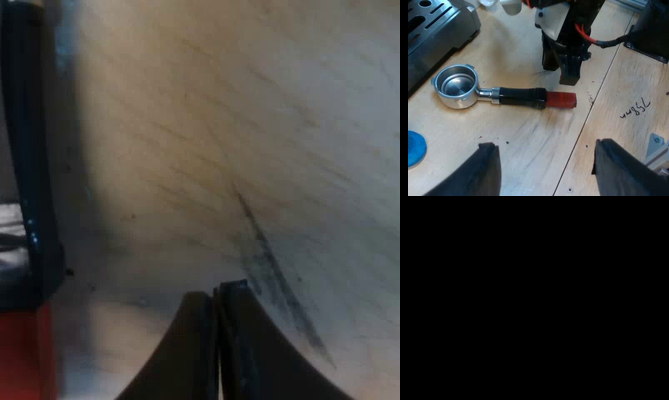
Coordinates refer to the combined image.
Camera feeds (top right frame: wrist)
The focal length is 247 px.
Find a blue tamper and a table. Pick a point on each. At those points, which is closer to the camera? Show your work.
Blue tamper: at (413, 149), depth ≈ 30.6 cm
Table: at (530, 139), depth ≈ 35.7 cm
Depths: 30.6 < 35.7
Closer: blue tamper
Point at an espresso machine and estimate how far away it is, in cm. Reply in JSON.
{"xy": [436, 24], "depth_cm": 38.2}
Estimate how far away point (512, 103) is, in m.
0.38
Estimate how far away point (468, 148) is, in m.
0.34
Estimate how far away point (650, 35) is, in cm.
46.6
